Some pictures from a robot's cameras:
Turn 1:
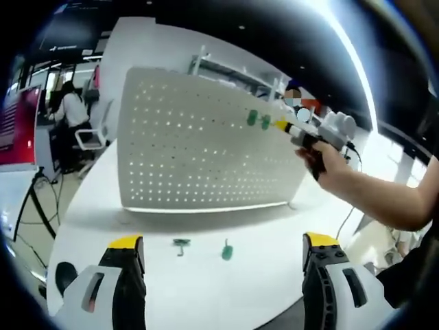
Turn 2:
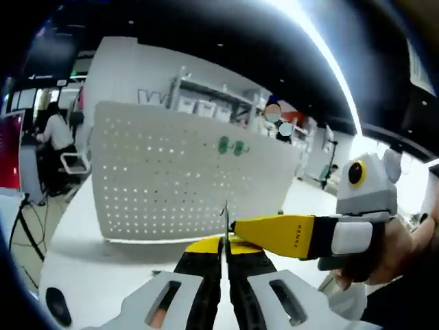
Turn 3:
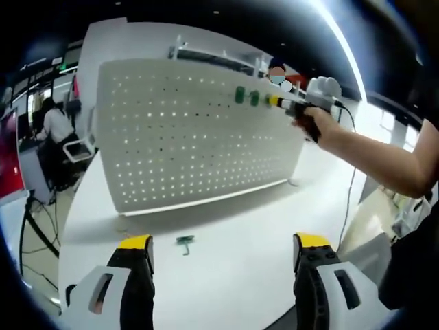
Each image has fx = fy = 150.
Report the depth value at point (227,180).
About 44.3 cm.
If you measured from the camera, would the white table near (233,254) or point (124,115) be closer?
Point (124,115).
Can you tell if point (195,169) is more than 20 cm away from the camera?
Yes.
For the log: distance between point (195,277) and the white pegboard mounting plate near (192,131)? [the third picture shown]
About 31.0 cm.
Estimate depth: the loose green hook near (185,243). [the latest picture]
About 29.6 cm.
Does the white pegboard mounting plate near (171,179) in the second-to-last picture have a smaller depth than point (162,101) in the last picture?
No.
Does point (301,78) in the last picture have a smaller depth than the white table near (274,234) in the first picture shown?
No.
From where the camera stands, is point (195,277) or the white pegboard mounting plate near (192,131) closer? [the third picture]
Point (195,277).
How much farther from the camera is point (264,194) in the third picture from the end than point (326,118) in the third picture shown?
31.6 cm.
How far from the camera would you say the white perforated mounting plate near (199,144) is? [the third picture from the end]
About 34.5 cm.
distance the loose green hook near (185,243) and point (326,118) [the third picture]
About 40.9 cm.
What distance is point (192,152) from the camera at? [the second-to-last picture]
About 33.8 cm.
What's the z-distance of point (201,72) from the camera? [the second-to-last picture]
About 249.2 cm.
